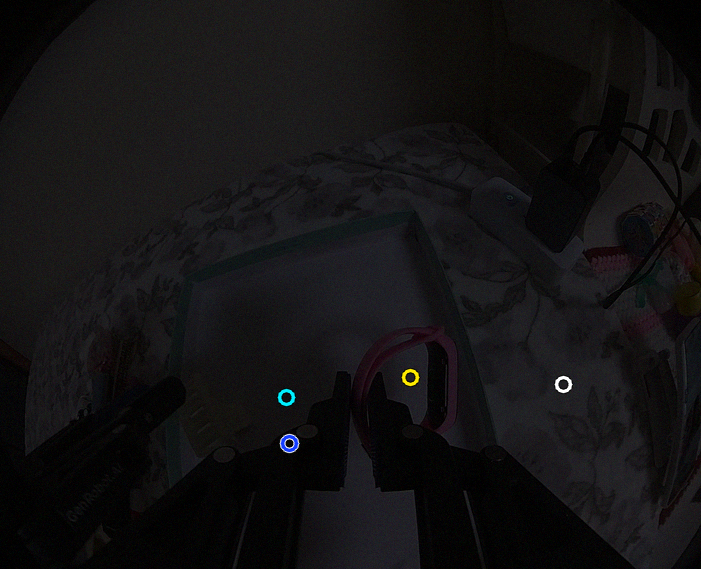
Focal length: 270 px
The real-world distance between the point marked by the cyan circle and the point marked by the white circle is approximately 0.21m.
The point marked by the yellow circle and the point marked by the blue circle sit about 0.12m from each other.
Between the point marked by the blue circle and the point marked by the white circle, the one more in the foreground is the point marked by the blue circle.
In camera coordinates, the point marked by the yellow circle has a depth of 0.18m.
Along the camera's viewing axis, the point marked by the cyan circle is 0.19m out.
